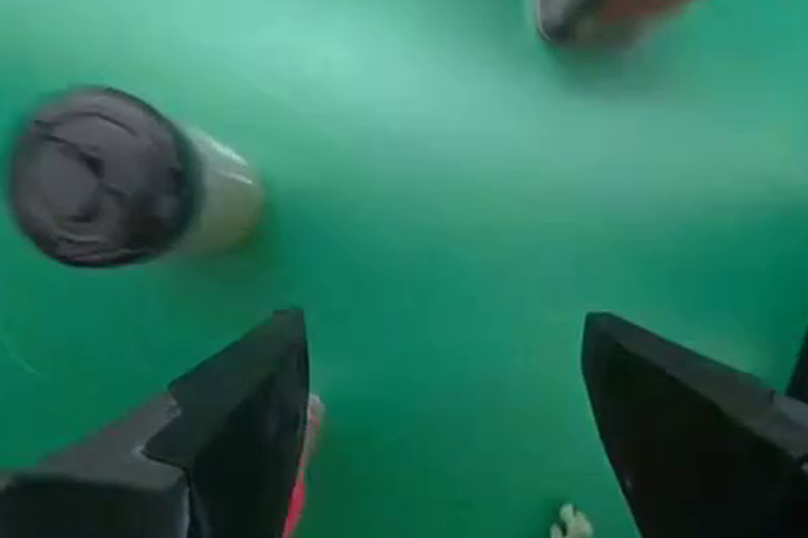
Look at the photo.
**Question:** Before the grasp: does the cap @ 103,196 fit within a 100 mm grip aperture? Write 1 for yes and 0 for no.
**Answer:** 1

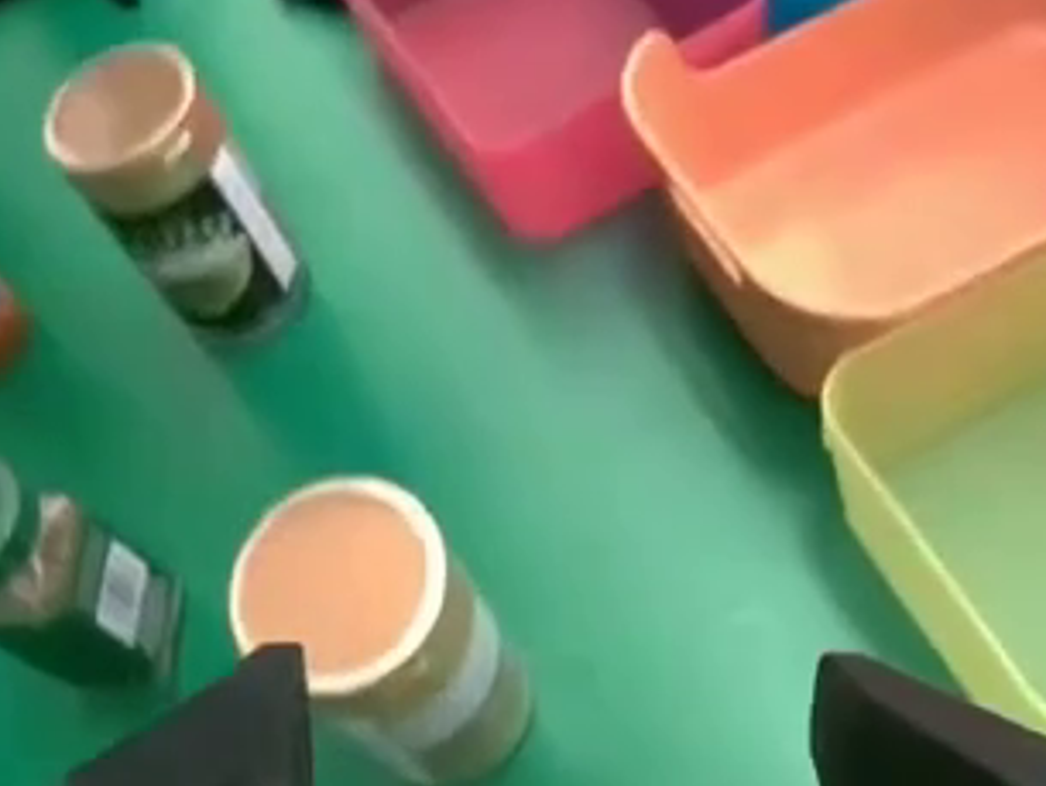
**Question:** Before the grasp: does the tan-topped jar @ 135,135 fit within a 100 mm grip aperture? Write 1 for yes and 0 for no.
**Answer:** 1

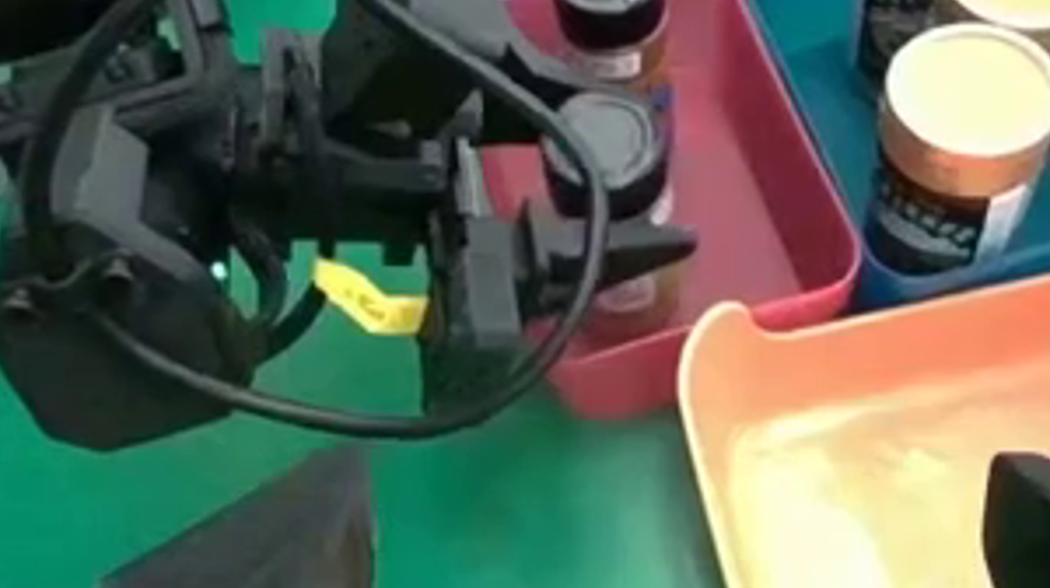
**Question:** Before the grasp: does the jar @ 974,82 fit within a 71 mm grip aperture? Write 1 for yes and 0 for no.
**Answer:** 1

